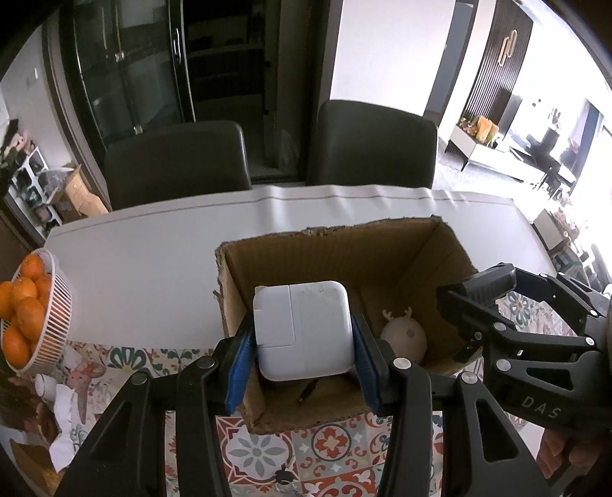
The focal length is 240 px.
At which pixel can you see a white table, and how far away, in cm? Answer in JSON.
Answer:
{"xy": [145, 264], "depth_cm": 33.7}

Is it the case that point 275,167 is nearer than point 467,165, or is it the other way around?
point 275,167

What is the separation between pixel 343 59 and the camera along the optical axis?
80.3 cm

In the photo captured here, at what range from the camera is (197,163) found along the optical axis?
1.387 ft

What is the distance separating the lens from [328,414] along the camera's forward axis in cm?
13.6

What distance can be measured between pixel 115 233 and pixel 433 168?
2.812 ft

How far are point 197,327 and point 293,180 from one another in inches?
56.37

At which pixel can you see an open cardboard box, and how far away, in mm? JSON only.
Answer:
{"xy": [337, 245], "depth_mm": 219}

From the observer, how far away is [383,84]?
0.931 metres

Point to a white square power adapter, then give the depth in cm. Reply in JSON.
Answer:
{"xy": [302, 331], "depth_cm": 9.8}

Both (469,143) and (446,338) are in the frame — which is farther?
(469,143)

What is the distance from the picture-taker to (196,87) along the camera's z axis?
6.653 ft

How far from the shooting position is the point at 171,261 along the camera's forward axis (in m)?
0.346

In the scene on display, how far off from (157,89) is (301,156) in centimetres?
105.3

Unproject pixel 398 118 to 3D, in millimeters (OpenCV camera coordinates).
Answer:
(264, -395, 530)

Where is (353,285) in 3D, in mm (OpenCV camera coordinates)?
(69, 35, 318)

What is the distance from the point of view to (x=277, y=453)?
0.698 ft

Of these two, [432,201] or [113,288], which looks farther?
[432,201]

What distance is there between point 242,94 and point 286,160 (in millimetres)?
1638

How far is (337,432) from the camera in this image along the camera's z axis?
0.232 metres
